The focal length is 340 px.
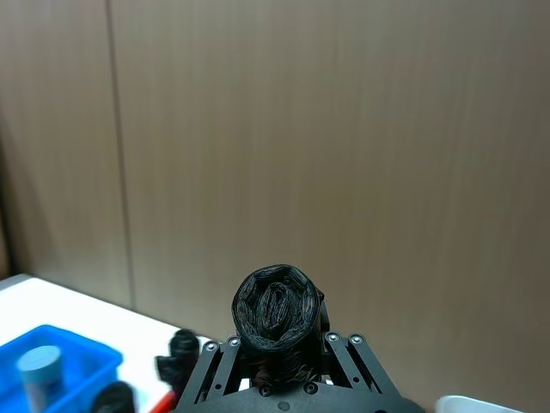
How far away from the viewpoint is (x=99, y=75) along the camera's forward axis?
23.92 inches

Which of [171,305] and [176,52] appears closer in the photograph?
[176,52]

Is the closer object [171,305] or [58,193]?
[171,305]

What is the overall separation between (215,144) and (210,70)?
112 millimetres

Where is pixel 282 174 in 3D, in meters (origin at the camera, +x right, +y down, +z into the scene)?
(0.013, -0.049, 0.504)

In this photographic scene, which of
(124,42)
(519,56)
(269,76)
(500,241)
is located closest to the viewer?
(519,56)

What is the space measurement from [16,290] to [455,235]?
915 millimetres

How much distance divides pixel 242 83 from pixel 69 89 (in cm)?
38.2

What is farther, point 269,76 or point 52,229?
point 52,229

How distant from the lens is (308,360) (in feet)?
0.423

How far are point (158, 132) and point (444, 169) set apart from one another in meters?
0.451

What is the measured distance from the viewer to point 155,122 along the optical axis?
22.92 inches

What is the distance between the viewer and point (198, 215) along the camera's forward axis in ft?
1.924

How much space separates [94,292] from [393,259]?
0.648m

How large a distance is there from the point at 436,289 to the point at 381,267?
0.076 meters

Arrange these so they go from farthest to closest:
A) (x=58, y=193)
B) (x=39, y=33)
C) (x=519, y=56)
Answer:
(x=58, y=193), (x=39, y=33), (x=519, y=56)

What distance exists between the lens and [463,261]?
1.394ft

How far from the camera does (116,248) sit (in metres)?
0.693

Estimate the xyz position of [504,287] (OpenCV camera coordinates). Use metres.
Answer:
(0.283, 0.099, 0.411)

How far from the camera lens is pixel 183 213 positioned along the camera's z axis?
600mm

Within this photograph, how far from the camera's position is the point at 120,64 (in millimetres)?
583

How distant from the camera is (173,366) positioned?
14.84 inches

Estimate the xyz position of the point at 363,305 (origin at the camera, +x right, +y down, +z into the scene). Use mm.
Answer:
(131, 144, 496)
